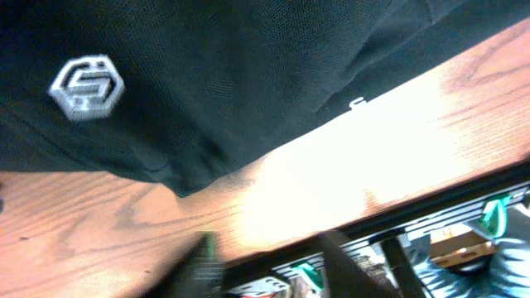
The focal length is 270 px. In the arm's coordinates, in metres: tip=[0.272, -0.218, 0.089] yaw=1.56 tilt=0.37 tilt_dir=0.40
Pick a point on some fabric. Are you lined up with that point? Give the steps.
Fabric: at (243, 70)
Spot straight below the gripper: (242, 97)
Offset right in the picture ≈ 0.002 m
Offset up in the picture ≈ 0.018 m
Picture right, in the arm's axes = (cos(yaw), sin(yaw)) = (cos(1.56), sin(1.56)) = (0.011, 1.000)
Picture up, in the arm's axes = (-sin(yaw), cos(yaw)) = (-1.000, 0.011)
Move = offset right * picture right + offset up * picture up = 0.002 * (0.011, 1.000) + 0.018 * (-1.000, 0.011) = (-0.018, 0.002) m
New position = tip + move = (0.272, -0.218) + (-0.018, 0.002) = (0.254, -0.216) m
Distance to move = sqrt((-0.018)^2 + 0.002^2) = 0.018 m
Lined up (within 0.02 m)? 0.018 < 0.02, so yes
